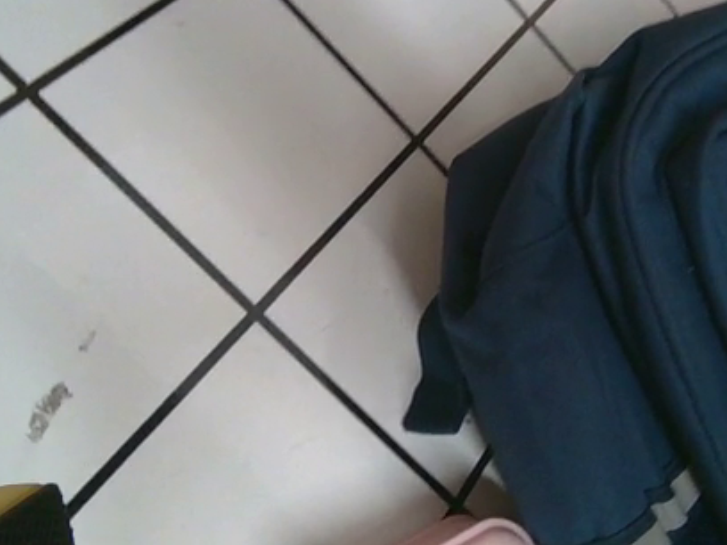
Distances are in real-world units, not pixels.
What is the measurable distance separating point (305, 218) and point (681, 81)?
0.440 feet

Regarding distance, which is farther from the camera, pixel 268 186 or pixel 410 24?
pixel 410 24

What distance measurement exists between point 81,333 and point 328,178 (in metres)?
0.102

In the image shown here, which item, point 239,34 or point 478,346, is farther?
point 239,34

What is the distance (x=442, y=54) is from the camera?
0.993ft

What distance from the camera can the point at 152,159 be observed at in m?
0.236

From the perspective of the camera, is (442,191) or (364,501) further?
(442,191)

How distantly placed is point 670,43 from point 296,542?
20.3 cm

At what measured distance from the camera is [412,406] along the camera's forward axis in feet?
0.832

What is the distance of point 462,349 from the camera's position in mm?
219

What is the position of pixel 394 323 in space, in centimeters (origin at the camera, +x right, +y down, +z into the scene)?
(1.2, 1.9, 26.0)

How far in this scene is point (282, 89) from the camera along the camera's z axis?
0.264 m

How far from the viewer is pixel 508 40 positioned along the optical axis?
1.058 ft

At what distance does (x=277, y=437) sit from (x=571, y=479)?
9.3 cm

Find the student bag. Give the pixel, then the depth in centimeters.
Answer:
(670, 332), 19.9 centimeters

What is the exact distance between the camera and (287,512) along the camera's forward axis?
225 mm

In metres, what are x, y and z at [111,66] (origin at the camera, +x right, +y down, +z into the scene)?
(-0.084, -0.069, 0.238)

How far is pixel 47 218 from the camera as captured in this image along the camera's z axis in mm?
217
